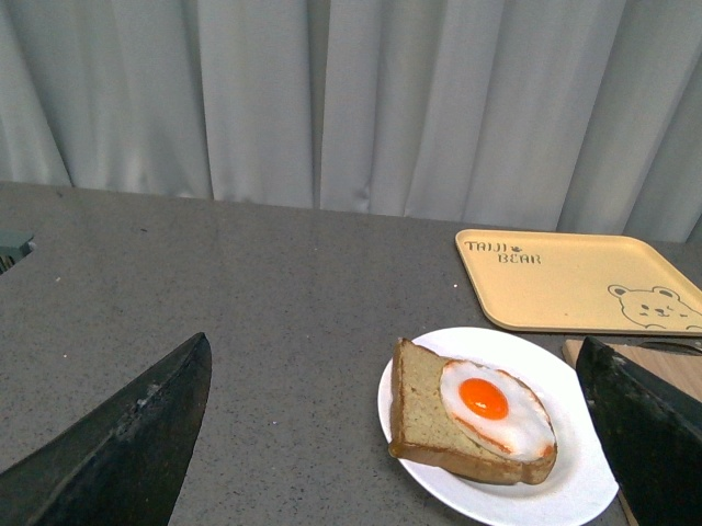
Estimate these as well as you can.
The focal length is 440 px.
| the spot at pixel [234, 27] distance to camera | 24 in |
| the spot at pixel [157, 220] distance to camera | 28 in |
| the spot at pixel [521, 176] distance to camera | 27 in |
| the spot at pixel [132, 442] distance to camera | 3 in |
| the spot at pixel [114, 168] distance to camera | 30 in |
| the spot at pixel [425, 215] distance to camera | 29 in |
